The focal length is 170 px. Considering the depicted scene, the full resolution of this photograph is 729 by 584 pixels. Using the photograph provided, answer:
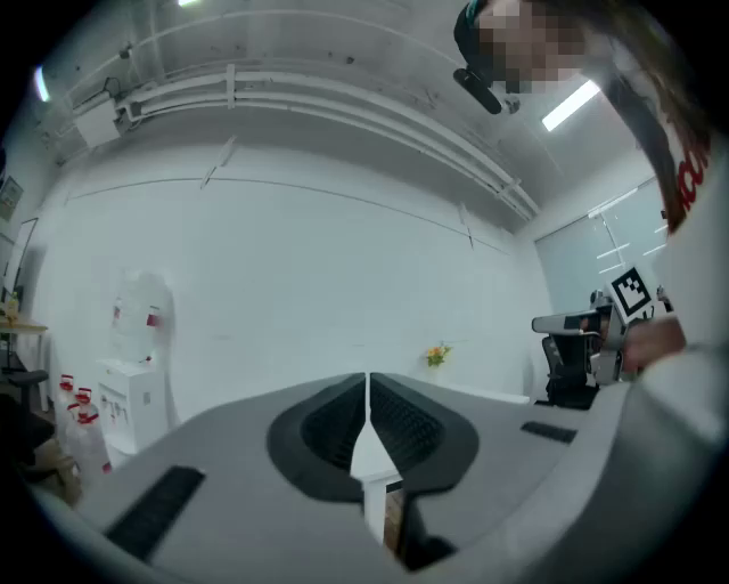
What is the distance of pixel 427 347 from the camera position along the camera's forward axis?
1093 mm

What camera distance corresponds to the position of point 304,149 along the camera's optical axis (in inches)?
47.05

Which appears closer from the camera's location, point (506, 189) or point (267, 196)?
point (267, 196)

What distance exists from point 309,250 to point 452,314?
1.135m

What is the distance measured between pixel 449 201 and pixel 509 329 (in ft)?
5.197

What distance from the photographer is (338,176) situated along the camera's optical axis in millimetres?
1236

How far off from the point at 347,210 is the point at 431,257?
0.740 metres

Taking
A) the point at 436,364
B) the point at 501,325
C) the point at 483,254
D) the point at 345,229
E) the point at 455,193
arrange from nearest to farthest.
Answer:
the point at 436,364 < the point at 345,229 < the point at 501,325 < the point at 483,254 < the point at 455,193

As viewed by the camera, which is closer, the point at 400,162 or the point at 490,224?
the point at 400,162

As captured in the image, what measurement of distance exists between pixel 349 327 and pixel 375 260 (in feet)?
1.543

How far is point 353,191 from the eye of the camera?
121.2cm

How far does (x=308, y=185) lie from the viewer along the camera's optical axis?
3.559 feet

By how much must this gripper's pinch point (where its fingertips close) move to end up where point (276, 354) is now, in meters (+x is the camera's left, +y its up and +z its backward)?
(0.447, -0.258, -0.662)

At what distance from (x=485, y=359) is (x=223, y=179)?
250.5 centimetres

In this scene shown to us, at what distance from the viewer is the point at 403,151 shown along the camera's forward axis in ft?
5.571

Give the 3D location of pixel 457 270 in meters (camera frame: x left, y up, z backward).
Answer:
(-0.817, 0.182, -1.403)

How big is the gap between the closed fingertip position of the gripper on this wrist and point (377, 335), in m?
0.908

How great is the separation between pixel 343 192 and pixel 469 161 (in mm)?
1371

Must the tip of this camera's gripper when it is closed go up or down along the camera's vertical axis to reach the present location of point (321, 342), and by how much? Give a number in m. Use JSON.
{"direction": "down", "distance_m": 0.216}

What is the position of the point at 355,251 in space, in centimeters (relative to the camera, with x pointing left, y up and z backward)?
(5.5, 25.7, -108.4)

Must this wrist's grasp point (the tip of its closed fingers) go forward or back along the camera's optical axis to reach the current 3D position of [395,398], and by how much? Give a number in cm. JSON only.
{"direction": "back", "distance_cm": 3.2}

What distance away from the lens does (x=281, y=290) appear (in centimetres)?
86.3

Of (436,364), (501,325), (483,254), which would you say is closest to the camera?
(436,364)

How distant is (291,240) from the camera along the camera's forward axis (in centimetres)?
95.0

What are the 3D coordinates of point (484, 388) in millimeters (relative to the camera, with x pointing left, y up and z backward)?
(-1046, -845, -1204)

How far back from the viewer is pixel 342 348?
0.899m

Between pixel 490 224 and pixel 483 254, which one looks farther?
pixel 490 224
